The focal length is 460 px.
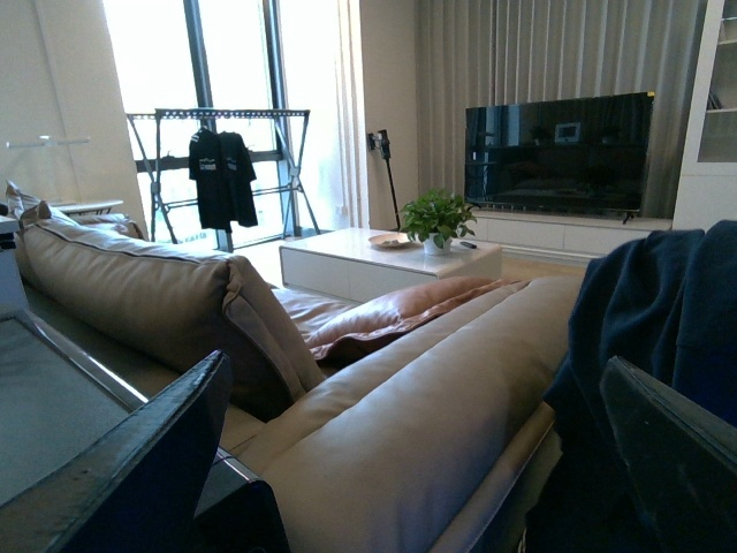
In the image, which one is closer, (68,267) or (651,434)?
(651,434)

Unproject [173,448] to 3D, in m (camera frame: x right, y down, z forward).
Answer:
(-0.032, 0.027, 0.075)

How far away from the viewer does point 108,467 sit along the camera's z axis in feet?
0.214

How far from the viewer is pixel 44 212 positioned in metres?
1.011

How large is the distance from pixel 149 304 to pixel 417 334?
433 millimetres

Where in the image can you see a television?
(559,151)

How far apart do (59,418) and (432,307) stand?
30.08 inches

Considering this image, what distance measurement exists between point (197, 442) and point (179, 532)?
1.5 cm

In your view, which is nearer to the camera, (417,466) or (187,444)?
(187,444)

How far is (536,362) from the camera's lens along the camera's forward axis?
676mm

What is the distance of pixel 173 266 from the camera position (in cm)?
66.2

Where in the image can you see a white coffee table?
(369, 259)

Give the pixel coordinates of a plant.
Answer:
(438, 218)

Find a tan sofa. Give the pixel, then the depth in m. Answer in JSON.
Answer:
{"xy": [415, 403], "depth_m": 0.536}

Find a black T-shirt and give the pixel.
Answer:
[218,179]

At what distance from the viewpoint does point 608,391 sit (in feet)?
0.316

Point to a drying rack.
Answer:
[220, 115]

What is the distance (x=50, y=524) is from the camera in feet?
0.185

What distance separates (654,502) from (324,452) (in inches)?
16.05

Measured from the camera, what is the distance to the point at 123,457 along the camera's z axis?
67mm

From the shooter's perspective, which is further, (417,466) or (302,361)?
(302,361)

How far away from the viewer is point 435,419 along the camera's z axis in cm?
51.5

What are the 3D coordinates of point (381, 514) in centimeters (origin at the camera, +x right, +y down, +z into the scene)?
(1.2, 20.3, 40.2)
